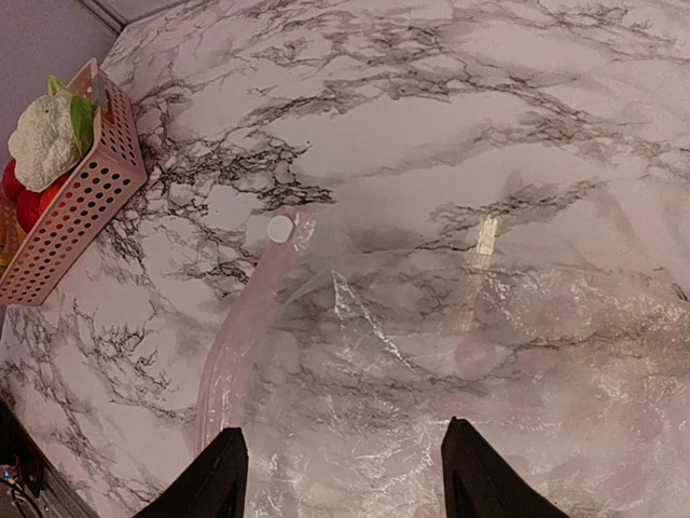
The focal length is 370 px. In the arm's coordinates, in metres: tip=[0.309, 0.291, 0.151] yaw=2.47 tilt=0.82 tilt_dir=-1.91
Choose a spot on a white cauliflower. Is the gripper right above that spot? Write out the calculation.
White cauliflower: at (44, 150)
Going straight down, the gripper lands at: (415, 399)
Offset right in the picture ≈ -0.322 m
Offset up in the picture ≈ 0.209 m
Picture right, in the arm's axes = (cos(yaw), sin(yaw)) = (cos(2.47), sin(2.47)) = (-0.783, 0.622)
Picture up, in the arm's axes = (-sin(yaw), cos(yaw)) = (-0.622, -0.783)
Move = offset right × picture right + offset up × picture up = -0.322 × (-0.783, 0.622) + 0.209 × (-0.622, -0.783) = (0.122, -0.364) m
New position = tip + move = (0.309, 0.291) + (0.122, -0.364) = (0.431, -0.073) m
Length of the move = √(0.122² + (-0.364)²) = 0.384 m
Lined up (within 0.02 m)? 0.384 ≥ 0.02, so no
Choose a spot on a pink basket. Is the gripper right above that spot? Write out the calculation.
Pink basket: at (111, 173)
Going straight down, the gripper lands at: (415, 399)
Offset right in the picture ≈ -0.273 m
Offset up in the picture ≈ 0.198 m
Picture right, in the arm's axes = (cos(yaw), sin(yaw)) = (cos(2.47), sin(2.47)) = (-0.783, 0.622)
Picture up, in the arm's axes = (-sin(yaw), cos(yaw)) = (-0.622, -0.783)
Move = offset right × picture right + offset up × picture up = -0.273 × (-0.783, 0.622) + 0.198 × (-0.622, -0.783) = (0.091, -0.325) m
New position = tip + move = (0.309, 0.291) + (0.091, -0.325) = (0.400, -0.034) m
Length of the move = √(0.091² + (-0.325)²) = 0.337 m
Lined up (within 0.02 m)? 0.337 ≥ 0.02, so no
